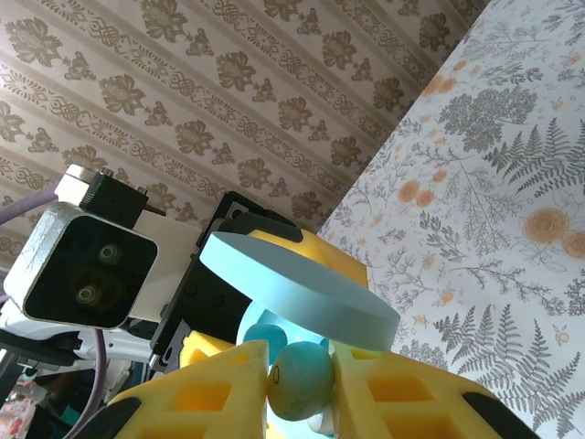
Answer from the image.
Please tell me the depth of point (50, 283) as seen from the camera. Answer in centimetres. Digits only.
13
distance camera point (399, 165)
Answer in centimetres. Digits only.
61
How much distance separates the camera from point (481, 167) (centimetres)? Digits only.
47
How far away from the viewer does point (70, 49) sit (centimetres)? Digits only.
56
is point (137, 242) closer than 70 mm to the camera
No
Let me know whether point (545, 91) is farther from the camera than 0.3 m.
Yes
